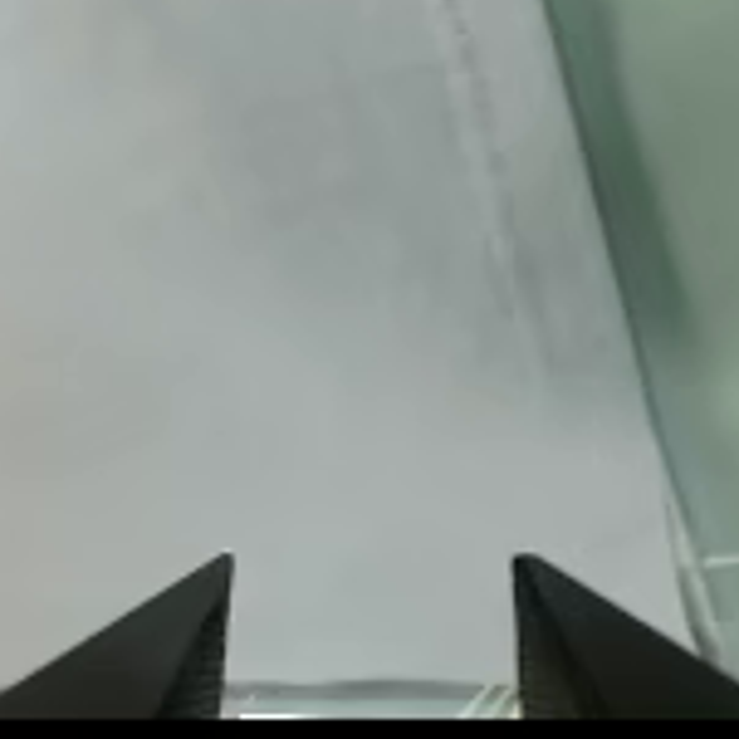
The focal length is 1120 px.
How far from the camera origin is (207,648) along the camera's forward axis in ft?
0.57

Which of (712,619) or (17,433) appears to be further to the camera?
(17,433)

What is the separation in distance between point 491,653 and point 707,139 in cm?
11.7

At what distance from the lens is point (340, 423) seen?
246 millimetres

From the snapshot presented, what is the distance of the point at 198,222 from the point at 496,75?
8.0cm

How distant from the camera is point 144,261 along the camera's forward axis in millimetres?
263

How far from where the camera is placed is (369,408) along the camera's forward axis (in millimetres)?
241

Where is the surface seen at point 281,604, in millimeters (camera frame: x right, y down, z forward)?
(-21, 57, 271)

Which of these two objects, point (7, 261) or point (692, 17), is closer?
point (692, 17)

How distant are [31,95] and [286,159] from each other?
0.07 metres

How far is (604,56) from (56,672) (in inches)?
5.24

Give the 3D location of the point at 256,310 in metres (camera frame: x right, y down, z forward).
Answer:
(-0.025, -0.013, 0.250)

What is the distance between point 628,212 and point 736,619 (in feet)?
0.26

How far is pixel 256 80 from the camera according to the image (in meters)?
0.23

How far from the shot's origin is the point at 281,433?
0.840 feet

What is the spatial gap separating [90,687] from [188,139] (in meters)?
0.14

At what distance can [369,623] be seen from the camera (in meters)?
0.26

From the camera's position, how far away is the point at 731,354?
19.7cm

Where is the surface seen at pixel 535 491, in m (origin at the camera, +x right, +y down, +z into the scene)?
(0.033, 0.025, 0.225)

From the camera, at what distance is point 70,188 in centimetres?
26.9
